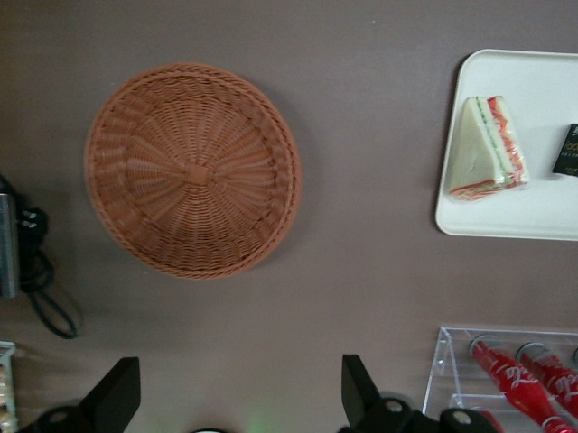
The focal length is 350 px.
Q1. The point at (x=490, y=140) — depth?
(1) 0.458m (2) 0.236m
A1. (1)

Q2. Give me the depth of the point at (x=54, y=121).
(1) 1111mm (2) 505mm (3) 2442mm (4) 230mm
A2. (2)

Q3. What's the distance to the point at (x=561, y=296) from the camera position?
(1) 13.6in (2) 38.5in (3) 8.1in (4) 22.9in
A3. (4)

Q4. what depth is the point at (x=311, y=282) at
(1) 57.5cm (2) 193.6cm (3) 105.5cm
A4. (1)

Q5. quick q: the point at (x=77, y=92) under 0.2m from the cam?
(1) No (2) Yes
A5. (1)

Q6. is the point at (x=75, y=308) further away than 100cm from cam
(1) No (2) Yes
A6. (1)

